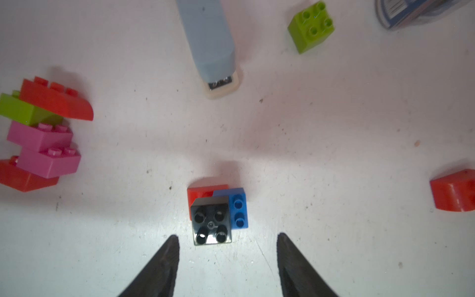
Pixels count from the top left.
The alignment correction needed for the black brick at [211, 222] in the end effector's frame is 17mm left and 26mm down.
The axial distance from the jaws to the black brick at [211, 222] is 36mm.
